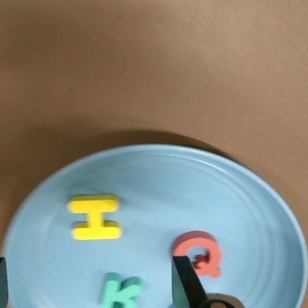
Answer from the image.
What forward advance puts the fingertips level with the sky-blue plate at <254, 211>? 2.4 inches
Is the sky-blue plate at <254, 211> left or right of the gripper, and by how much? 4.1 inches right
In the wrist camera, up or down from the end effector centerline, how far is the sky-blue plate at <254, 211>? 0.2 inches up
